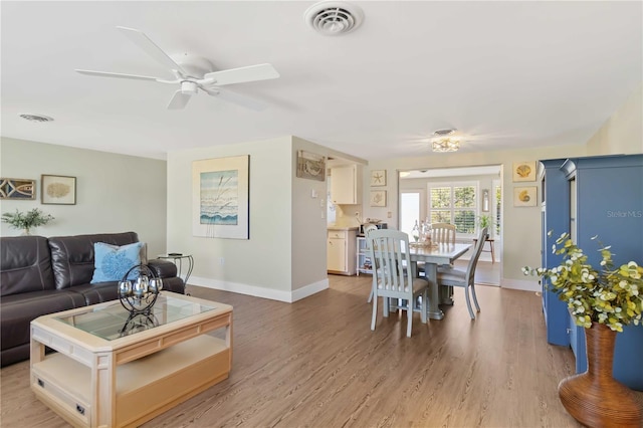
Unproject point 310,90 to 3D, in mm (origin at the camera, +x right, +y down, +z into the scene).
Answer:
(-86, -1002, 2686)

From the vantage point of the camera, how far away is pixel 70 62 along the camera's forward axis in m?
2.21

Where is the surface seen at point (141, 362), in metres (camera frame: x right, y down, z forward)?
(-1.18, 0.97, 2.15)

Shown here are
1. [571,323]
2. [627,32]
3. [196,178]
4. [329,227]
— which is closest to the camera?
[627,32]

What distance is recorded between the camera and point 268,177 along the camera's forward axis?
4523mm

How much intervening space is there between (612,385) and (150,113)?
4.20 meters

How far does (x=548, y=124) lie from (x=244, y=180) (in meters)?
3.79

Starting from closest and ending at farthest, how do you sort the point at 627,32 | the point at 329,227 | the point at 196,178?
the point at 627,32
the point at 196,178
the point at 329,227

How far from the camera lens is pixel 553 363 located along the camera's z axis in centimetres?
259

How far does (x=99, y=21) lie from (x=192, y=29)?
469 mm

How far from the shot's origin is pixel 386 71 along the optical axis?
2.31m

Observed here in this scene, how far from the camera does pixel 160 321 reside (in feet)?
6.93

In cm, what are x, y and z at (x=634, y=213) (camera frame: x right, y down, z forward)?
(195, 0, 206)

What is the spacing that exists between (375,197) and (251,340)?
4.04 m

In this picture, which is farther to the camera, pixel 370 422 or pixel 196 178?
pixel 196 178

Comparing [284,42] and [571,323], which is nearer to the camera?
[284,42]

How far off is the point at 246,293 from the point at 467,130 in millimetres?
3617

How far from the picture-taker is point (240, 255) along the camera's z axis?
4.79 metres

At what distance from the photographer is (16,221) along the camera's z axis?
4.60 meters

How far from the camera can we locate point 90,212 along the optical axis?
216 inches

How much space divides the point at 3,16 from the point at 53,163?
4162mm

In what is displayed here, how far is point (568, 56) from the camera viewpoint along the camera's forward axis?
6.82 ft

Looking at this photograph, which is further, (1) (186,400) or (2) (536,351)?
(2) (536,351)
